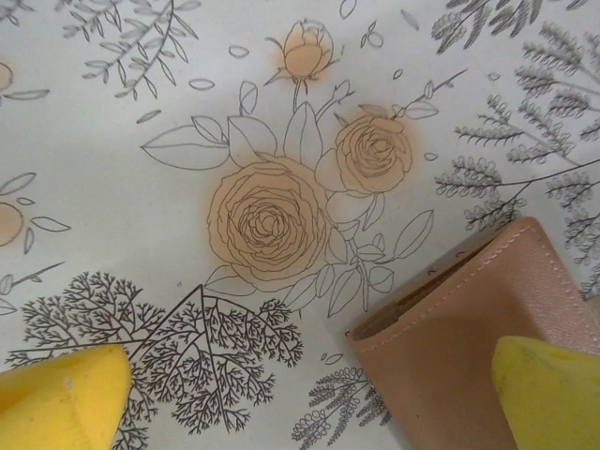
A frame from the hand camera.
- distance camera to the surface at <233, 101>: 11.4 cm
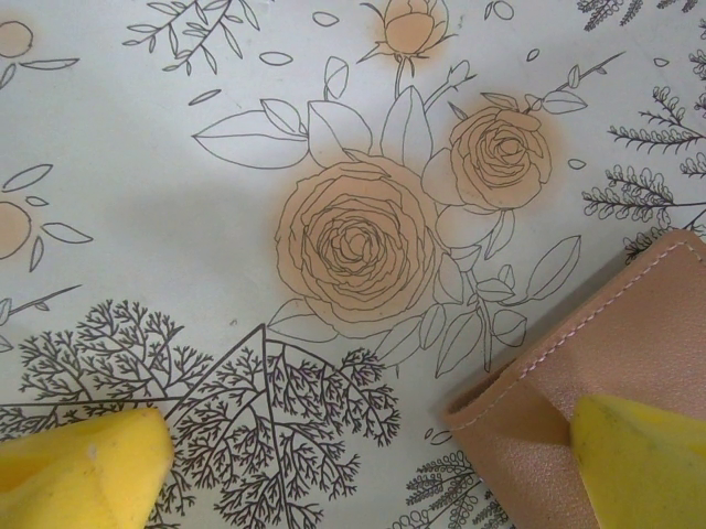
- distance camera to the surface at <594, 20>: 11.1 cm
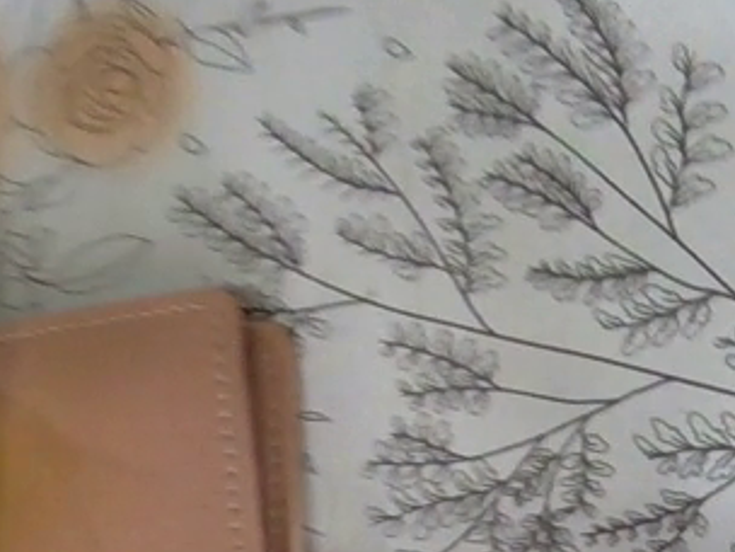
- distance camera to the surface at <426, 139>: 15.4 cm
